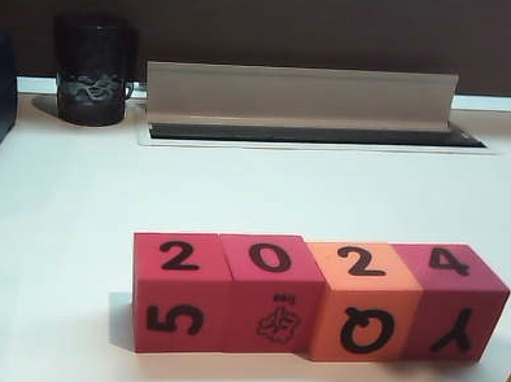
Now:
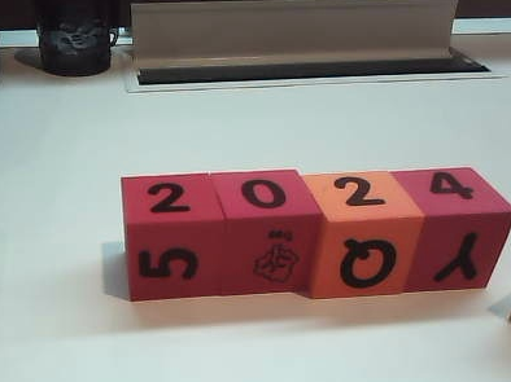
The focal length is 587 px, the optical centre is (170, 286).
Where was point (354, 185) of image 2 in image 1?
[356, 255]
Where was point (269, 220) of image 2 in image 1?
[274, 284]
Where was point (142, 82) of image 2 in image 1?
[153, 136]
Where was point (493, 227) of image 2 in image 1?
[487, 304]
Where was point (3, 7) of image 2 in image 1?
[24, 54]
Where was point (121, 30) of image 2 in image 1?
[136, 84]
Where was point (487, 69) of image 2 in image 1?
[484, 145]
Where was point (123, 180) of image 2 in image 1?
[136, 236]
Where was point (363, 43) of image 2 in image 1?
[366, 112]
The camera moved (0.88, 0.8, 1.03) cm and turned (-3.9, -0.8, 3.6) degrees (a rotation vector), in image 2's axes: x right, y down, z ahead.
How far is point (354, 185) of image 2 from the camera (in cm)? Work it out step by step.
Same point in image 1: (356, 255)
Lens distortion: small
With the camera's turn undone = (356, 255) rotated by (3.9, 0.8, -3.6) degrees = (363, 202)
Disparity in y = 202 − 185 = 17 px
Pixels from centre = 202 − 286 = -84 px
Depth = (focal length × move down − pixels from centre × move ahead) ÷ disparity = (587 × 0.8 − (-84) × 1.03) ÷ 17 = (469.6 − (-86.52)) ÷ 17 = 556.12 ÷ 17 = 32.7 cm
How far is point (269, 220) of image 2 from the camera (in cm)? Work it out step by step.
Same point in image 1: (274, 284)
Lens distortion: small
With the camera's turn undone = (274, 284) rotated by (3.9, 0.8, -3.6) degrees = (281, 237)
Disparity in y = 237 − 220 = 17 px
Pixels from centre = 237 − 286 = -49 px
Depth = (focal length × move down − pixels from centre × move ahead) ÷ disparity = (587 × 0.8 − (-49) × 1.03) ÷ 17 = (469.6 − (-50.47)) ÷ 17 = 520.07 ÷ 17 = 30.6 cm
